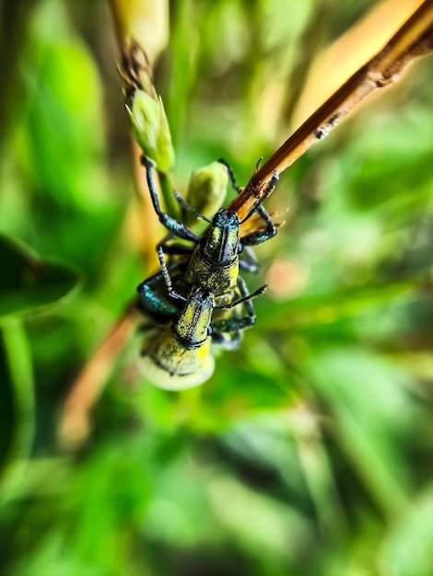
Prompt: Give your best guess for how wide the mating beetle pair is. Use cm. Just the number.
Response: 0.7

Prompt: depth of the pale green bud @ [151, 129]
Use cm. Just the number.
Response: 5.0

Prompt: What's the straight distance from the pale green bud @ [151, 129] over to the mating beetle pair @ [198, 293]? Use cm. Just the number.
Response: 1.2

